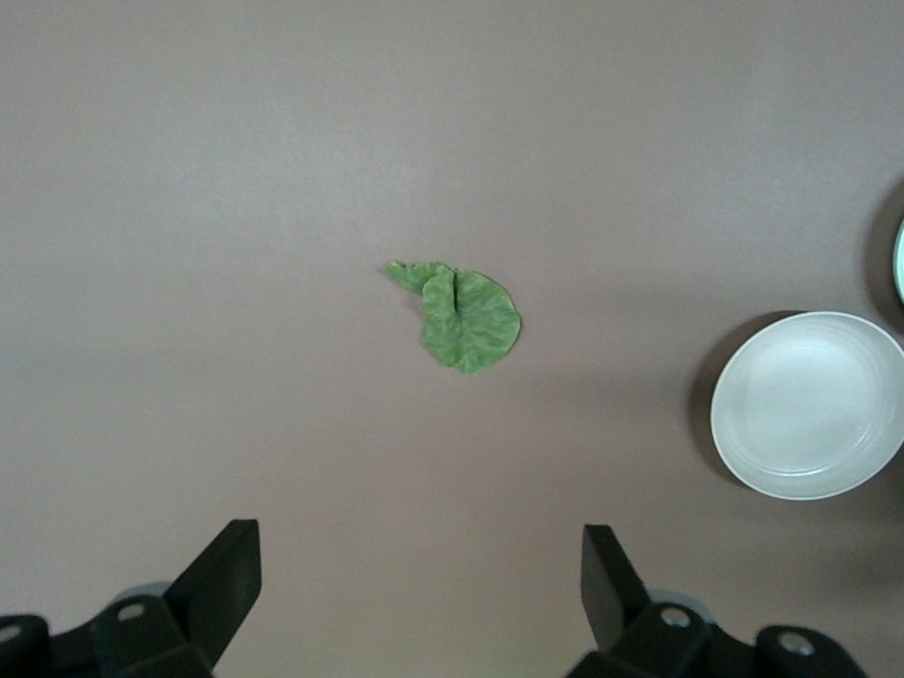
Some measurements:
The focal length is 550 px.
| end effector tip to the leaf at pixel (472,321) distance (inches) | 16.0 |
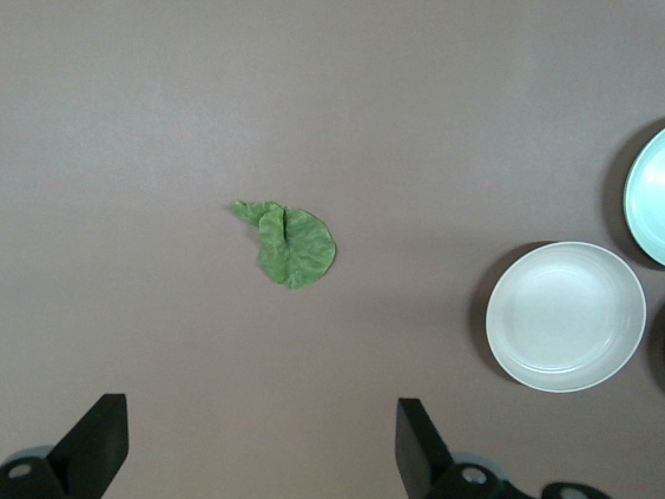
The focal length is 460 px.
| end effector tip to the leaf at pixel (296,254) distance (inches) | 17.3 |
